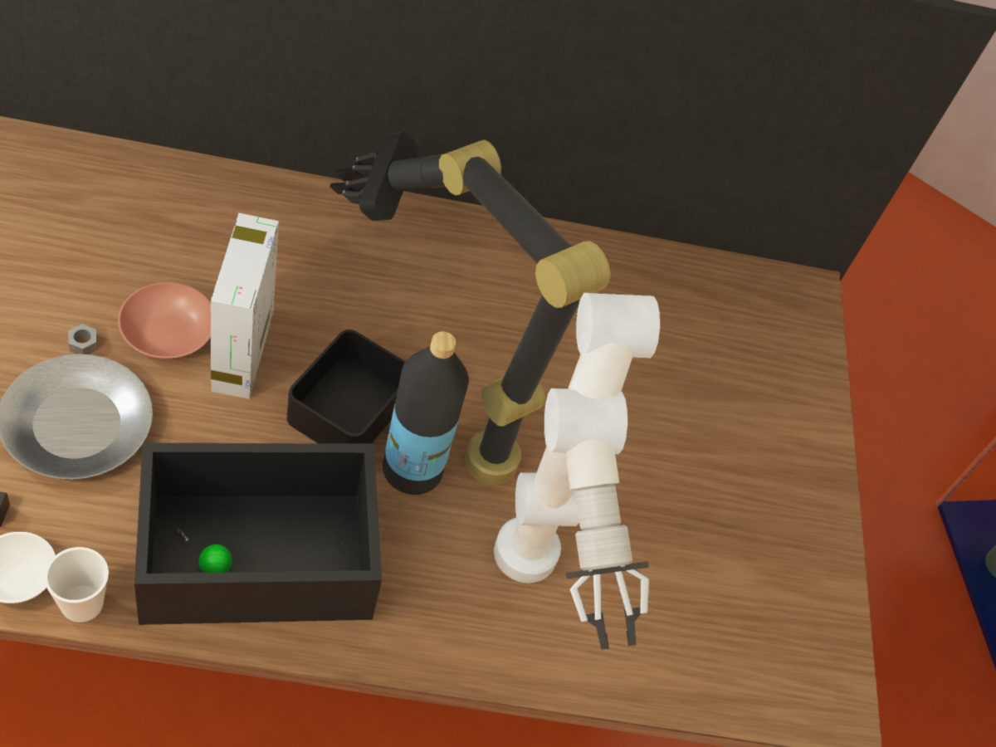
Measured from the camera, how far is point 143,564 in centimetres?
160.3

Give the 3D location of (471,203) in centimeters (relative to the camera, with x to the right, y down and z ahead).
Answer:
(-4.5, -28.4, 219.9)

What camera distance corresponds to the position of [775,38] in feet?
6.137

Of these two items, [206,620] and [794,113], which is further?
[794,113]

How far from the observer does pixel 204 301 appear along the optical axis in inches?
76.85

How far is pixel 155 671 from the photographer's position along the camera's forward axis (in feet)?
7.972

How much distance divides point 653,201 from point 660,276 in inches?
4.93

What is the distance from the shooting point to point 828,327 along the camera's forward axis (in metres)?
2.183

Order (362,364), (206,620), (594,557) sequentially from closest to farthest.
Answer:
1. (594,557)
2. (206,620)
3. (362,364)

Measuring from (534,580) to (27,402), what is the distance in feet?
2.443

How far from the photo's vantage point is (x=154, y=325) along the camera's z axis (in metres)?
1.944

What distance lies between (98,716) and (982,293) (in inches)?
92.60

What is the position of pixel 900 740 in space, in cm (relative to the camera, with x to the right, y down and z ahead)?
(80.2, 73.1, 261.6)

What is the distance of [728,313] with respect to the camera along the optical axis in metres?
2.162

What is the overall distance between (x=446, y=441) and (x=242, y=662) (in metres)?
0.390

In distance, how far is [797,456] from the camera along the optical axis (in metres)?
2.020

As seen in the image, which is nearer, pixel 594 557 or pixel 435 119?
pixel 594 557
